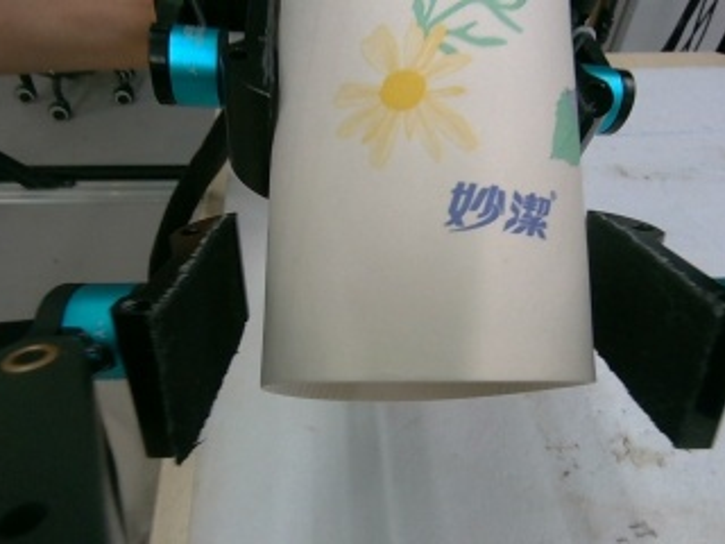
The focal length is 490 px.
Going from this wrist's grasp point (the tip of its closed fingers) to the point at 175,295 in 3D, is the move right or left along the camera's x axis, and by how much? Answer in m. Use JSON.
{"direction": "left", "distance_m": 0.041}

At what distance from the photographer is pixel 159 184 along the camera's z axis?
1.436 meters

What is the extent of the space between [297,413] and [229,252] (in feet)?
0.418

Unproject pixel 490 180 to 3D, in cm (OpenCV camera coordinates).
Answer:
(2.0, -1.4, 7.7)

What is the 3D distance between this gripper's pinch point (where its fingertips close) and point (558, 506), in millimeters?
125

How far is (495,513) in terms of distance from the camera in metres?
0.181

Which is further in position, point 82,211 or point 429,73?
point 82,211

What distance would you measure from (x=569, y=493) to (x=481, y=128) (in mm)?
165

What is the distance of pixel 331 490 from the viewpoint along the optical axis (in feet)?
0.613

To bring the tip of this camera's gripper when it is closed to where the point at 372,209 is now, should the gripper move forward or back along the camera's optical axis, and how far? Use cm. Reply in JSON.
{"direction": "back", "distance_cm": 3.5}

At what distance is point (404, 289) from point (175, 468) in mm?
159

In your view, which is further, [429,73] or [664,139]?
[664,139]

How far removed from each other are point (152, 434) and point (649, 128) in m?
0.448

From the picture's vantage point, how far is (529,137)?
0.079 meters

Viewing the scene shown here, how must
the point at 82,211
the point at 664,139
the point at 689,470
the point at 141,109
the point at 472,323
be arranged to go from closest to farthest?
1. the point at 472,323
2. the point at 689,470
3. the point at 664,139
4. the point at 82,211
5. the point at 141,109

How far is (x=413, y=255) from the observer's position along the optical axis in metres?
0.076

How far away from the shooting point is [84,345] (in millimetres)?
74

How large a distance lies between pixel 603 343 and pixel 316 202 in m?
0.062

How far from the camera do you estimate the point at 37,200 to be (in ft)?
4.617

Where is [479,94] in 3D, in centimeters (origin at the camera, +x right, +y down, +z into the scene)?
(1.9, -2.8, 7.8)

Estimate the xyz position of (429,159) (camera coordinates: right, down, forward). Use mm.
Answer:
(11, -18, 77)

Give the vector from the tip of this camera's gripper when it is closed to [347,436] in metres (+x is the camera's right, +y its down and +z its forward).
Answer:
(-0.017, 0.061, 0.091)

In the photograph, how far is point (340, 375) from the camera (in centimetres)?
7.6

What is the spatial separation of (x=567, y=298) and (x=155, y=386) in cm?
6.7

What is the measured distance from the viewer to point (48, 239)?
4.230ft

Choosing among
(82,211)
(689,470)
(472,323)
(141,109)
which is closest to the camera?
(472,323)

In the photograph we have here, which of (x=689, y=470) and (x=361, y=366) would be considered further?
(x=689, y=470)
